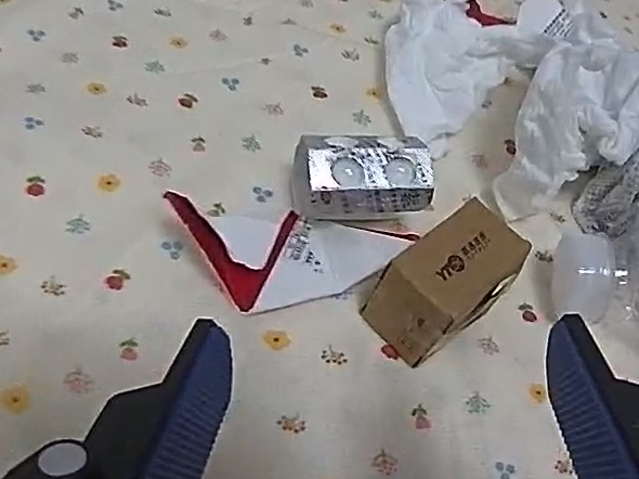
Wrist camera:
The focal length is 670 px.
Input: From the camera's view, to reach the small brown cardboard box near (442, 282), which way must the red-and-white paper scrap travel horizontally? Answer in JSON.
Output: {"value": "right"}
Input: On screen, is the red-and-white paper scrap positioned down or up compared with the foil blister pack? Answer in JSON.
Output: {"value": "down"}
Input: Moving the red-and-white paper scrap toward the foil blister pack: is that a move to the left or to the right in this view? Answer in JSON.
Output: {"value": "right"}
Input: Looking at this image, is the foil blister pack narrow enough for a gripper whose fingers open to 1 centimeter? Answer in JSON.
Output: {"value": false}
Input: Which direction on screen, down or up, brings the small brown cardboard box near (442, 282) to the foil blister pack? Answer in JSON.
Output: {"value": "up"}
